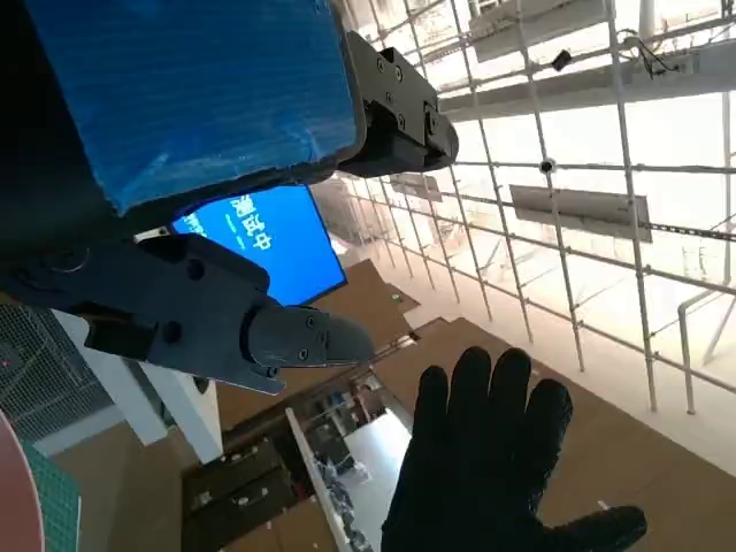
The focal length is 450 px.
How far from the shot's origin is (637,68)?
6.876 ft

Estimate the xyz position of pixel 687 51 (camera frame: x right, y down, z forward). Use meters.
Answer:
(1.351, -0.960, 1.883)

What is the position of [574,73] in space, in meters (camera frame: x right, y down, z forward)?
(1.124, -1.114, 2.419)

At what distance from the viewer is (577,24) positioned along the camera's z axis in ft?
7.381

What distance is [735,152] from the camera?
202.0cm

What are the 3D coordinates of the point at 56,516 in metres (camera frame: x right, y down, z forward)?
(-0.315, 0.242, 0.454)

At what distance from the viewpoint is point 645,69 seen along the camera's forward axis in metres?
2.066

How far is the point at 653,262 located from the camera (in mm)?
2618

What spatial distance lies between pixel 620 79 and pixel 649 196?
26.37 inches

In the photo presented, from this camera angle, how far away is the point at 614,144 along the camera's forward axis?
98.23 inches

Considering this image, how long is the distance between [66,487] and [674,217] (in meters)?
2.804

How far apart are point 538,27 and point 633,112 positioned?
69.3 centimetres

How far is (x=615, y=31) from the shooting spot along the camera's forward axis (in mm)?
2100

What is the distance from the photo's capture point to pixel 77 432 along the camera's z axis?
3.358ft

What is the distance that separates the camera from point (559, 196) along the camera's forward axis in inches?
118.03
